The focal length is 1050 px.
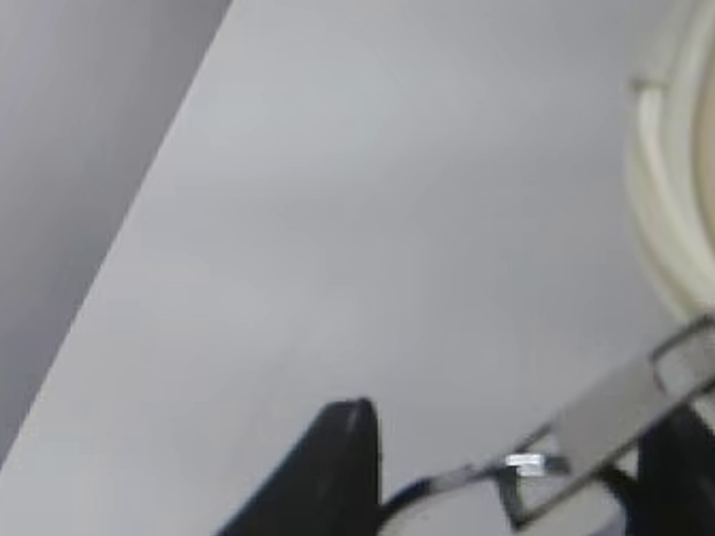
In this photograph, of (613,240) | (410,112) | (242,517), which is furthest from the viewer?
(410,112)

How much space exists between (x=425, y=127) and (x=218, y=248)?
8.0 cm

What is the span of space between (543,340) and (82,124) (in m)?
0.218

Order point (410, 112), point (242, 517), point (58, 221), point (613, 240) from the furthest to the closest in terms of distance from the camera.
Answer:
point (58, 221), point (410, 112), point (613, 240), point (242, 517)

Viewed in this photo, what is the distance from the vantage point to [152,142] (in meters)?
0.435

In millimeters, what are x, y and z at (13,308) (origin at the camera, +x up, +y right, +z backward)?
(-14, -125, -408)

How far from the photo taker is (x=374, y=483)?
110mm

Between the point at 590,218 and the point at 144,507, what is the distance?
0.153 metres

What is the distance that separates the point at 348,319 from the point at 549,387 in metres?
0.070

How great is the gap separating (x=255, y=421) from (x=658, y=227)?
0.725 feet

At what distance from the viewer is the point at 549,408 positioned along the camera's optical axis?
26.1 centimetres

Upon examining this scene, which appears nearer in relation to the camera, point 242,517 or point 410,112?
point 242,517

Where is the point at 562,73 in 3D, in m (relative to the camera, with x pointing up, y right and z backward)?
(0.058, 0.061, -0.305)

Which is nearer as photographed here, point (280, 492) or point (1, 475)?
point (280, 492)

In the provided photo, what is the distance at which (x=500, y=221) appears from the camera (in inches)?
11.60

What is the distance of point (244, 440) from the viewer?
1.018ft

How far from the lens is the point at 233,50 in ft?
1.302

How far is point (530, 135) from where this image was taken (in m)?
0.302

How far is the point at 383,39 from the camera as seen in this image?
355mm

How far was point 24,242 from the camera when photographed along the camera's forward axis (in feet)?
1.327

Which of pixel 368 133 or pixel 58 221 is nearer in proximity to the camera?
pixel 368 133

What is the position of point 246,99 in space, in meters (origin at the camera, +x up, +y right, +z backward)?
(0.060, -0.039, -0.379)

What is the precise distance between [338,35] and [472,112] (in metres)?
0.073
